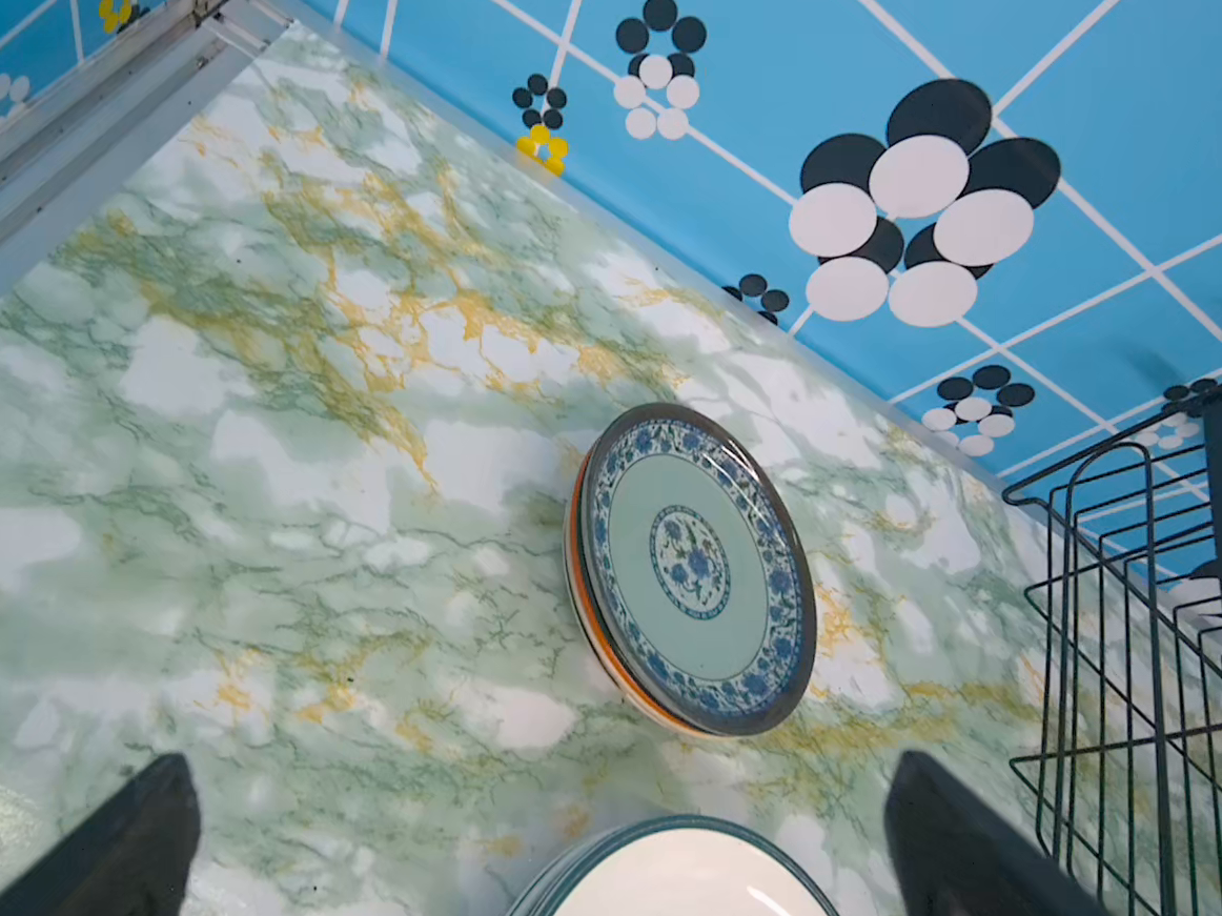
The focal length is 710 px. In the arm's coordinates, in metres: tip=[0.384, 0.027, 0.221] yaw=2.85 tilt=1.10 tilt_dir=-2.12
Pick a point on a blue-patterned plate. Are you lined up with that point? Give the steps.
Blue-patterned plate: at (694, 553)
Spot straight below the gripper: (262, 843)
Gap right in the picture ~ 0.186 m
Gap up in the picture ~ 0.122 m
Picture right, in the arm's axes = (cos(yaw), sin(yaw)) = (cos(2.85), sin(2.85)) = (-0.958, 0.287)
Picture up, in the arm's axes = (-sin(yaw), cos(yaw)) = (-0.287, -0.958)
Move = gap right * picture right + gap up * picture up = 0.186 * (-0.958, 0.287) + 0.122 * (-0.287, -0.958) = (-0.213, -0.063) m
New position = tip + move = (0.384, 0.027) + (-0.213, -0.063) = (0.171, -0.036) m
Distance to move = sqrt((-0.213)**2 + (-0.063)**2) = 0.222 m
Lined up (within 0.02 m)? 0.222 >= 0.02, so no
